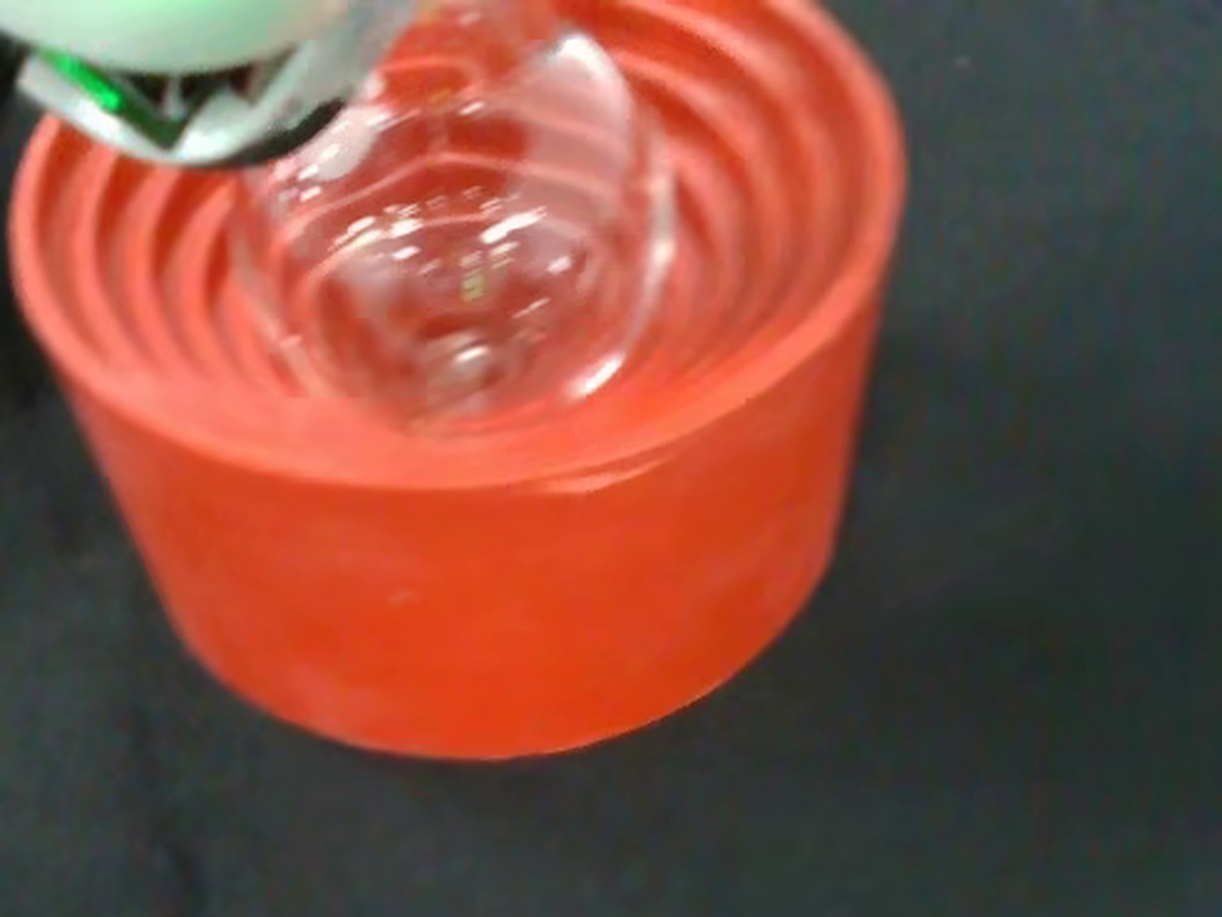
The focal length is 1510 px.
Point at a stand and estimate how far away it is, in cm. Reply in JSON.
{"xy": [502, 597], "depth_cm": 15.0}
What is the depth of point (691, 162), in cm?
17.7
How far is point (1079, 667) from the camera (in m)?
0.178
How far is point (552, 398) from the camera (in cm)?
16.2
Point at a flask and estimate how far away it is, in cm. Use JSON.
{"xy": [468, 214], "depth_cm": 15.8}
